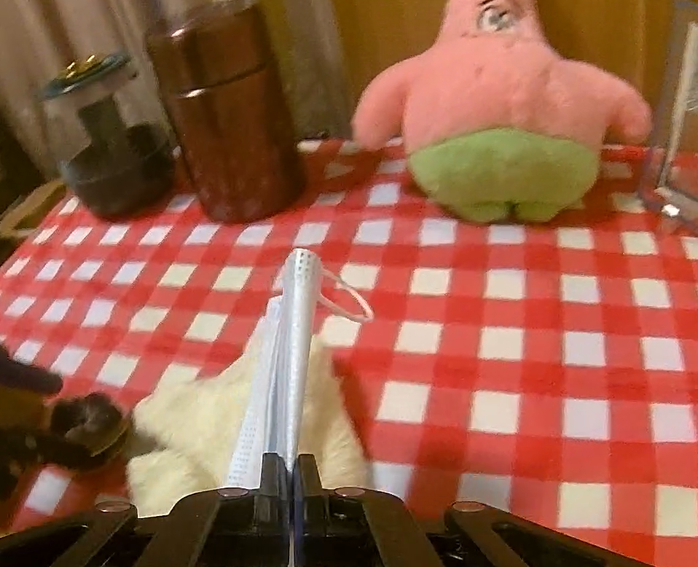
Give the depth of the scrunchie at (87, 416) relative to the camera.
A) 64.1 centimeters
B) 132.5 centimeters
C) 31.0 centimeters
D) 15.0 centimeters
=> C
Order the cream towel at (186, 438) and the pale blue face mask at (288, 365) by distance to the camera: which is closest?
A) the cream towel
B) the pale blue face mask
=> B
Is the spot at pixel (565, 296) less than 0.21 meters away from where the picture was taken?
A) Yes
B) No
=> B
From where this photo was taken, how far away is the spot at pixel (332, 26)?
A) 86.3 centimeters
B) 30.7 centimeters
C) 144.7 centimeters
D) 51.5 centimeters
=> D
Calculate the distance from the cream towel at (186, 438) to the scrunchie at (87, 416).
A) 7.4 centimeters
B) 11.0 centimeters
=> A
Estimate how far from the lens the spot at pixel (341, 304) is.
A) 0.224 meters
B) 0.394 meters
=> B
